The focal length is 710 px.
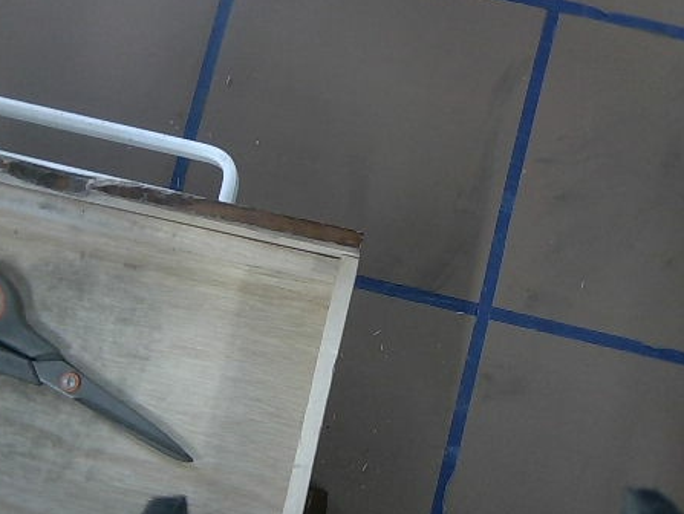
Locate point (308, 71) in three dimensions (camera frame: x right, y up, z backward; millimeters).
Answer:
(-25, 140, -535)

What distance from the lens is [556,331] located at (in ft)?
1.708

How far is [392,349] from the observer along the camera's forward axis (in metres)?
0.522

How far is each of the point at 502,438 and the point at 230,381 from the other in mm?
222

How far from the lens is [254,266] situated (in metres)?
0.395

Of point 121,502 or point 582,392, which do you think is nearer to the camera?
point 121,502

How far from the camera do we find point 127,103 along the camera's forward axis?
0.536m

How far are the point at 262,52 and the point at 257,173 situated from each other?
0.092 metres

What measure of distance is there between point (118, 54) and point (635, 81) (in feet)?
1.279

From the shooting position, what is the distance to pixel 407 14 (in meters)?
0.535

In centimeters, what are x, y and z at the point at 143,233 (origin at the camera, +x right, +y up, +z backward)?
(-10.8, 1.3, -38.6)

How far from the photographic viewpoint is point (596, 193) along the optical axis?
1.724 feet

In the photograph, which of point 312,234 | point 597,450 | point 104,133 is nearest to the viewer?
point 312,234

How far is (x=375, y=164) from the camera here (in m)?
0.530

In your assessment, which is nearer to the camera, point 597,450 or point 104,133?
point 104,133

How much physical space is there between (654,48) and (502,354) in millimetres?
256

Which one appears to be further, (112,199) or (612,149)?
(612,149)

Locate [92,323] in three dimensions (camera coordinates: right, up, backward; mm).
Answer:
(-143, -38, -408)

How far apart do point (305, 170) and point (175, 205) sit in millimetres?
191

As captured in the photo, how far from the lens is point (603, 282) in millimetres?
522

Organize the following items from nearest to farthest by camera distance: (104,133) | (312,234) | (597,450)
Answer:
(312,234) < (104,133) < (597,450)

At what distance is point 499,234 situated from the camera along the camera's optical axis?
525 mm

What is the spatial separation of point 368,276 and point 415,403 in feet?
0.325
